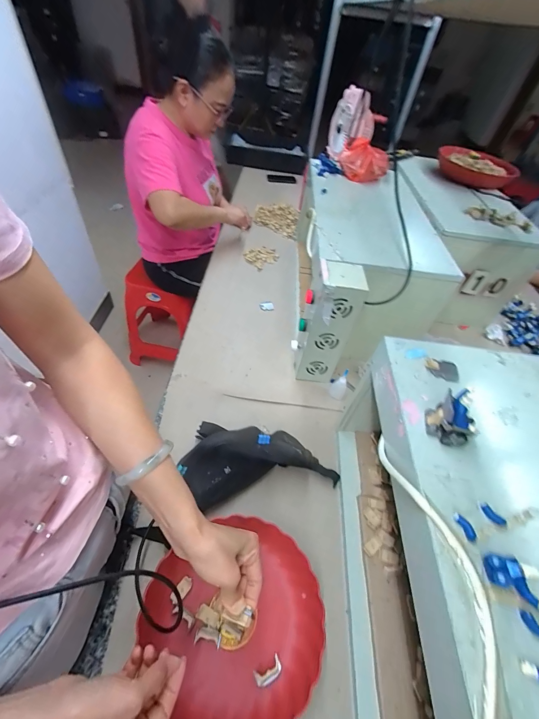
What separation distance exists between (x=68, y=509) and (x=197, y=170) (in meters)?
1.129

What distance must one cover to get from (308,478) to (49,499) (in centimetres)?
43.3

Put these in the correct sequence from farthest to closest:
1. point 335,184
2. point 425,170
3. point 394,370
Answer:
point 425,170 > point 335,184 > point 394,370

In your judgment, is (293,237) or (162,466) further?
(293,237)

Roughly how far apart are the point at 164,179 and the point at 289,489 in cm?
90.0

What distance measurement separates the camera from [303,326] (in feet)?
2.209

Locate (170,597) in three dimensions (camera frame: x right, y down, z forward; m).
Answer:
(-0.144, 0.347, 0.448)

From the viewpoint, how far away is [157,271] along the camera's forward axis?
1.243 m

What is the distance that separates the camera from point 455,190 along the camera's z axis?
3.137ft

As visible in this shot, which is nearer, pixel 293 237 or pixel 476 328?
pixel 476 328

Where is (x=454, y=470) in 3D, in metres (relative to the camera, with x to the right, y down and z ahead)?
(0.205, 0.123, 0.340)

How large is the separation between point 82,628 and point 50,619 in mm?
147

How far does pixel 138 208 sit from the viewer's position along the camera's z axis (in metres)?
1.098

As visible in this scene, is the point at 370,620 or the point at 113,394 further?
the point at 370,620

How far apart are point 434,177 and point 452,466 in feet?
3.623

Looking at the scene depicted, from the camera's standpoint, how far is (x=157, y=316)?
183.7cm

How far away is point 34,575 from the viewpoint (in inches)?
10.31

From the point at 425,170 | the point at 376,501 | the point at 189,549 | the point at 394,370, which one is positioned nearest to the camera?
the point at 189,549

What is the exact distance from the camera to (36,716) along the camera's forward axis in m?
0.239

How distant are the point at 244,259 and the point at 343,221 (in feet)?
1.435

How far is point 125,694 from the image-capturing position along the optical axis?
0.874 feet

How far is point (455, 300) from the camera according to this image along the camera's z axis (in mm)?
940

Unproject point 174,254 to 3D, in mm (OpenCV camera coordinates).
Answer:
(-364, -402, 1178)
